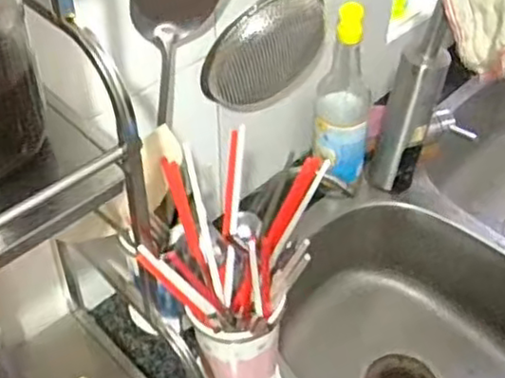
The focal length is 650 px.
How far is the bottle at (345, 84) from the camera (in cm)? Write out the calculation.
Endpoints: (352, 0), (330, 185)
Real span ~ 22.8 cm
Apparent span = sqrt((352 - 330)**2 + (185 - 0)**2) = 186 px
Depth = focal length * real span / apparent span = 650 * 22.8 / 186 = 79.7 cm
